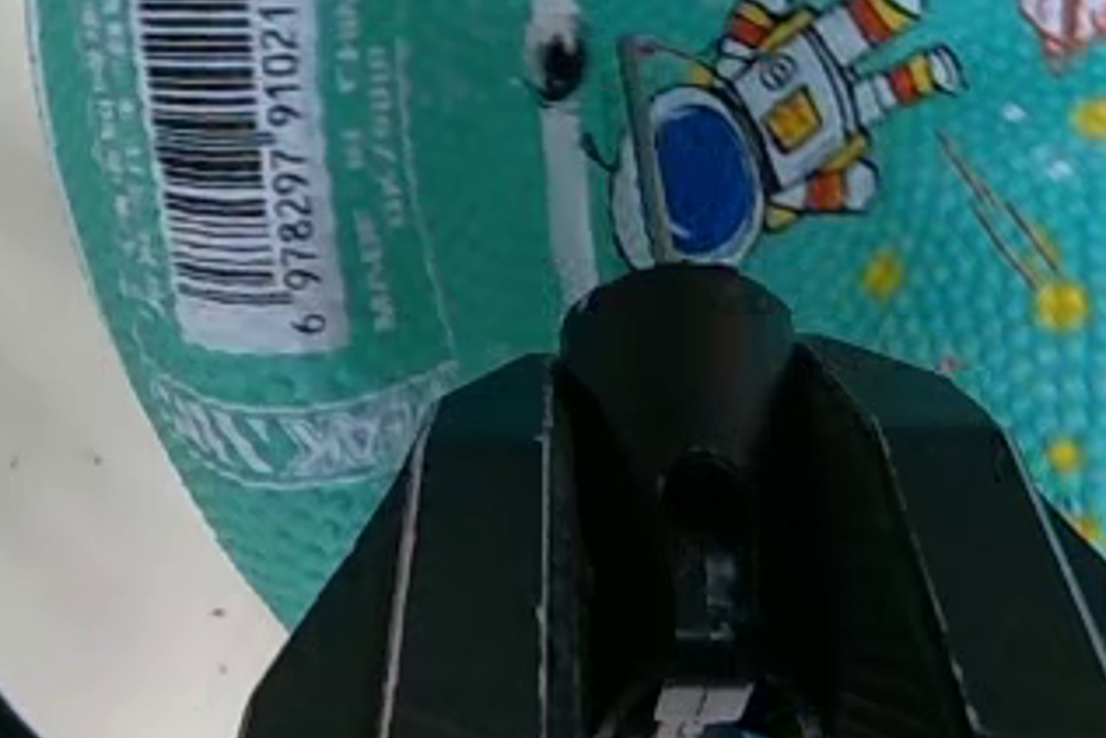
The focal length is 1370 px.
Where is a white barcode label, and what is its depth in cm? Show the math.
Pixel: (218, 1)
Edge pixels: (156, 152), (320, 138)
Size in the image = √((320 − 156)² + (152 − 138)²) = 165 px
True size ≈ 1.3 cm
Depth = focal length × true size ÷ size in the image = 1370 × 1.3 ÷ 165 = 10.8 cm
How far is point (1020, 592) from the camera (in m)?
0.068
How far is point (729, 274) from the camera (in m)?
0.096
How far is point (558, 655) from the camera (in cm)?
6.8
